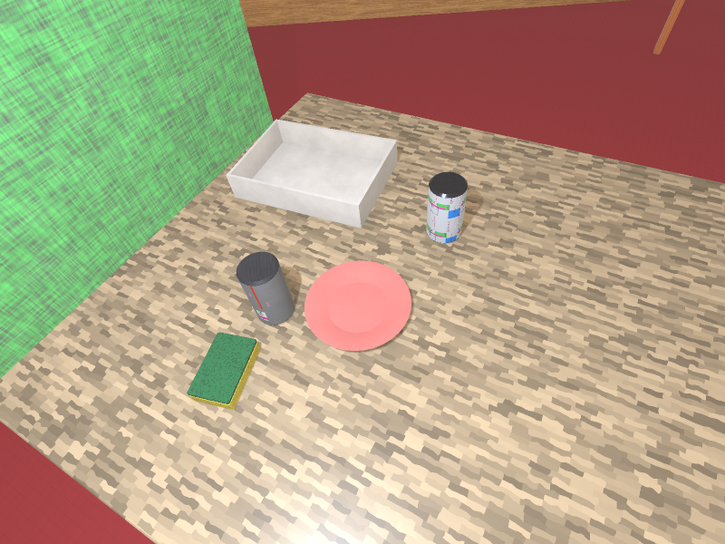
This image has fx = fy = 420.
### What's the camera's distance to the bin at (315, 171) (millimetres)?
As far as I can tell, the bin at (315, 171) is 951 mm from the camera.

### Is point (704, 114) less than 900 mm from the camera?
No

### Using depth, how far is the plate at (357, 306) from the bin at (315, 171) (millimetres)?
A string stretched from the plate at (357, 306) to the bin at (315, 171) would measure 381 mm.

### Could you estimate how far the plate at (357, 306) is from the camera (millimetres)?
The range from the camera to the plate at (357, 306) is 718 mm.

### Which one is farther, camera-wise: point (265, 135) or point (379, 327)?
Of point (265, 135) and point (379, 327), the one with the larger depth is point (265, 135).

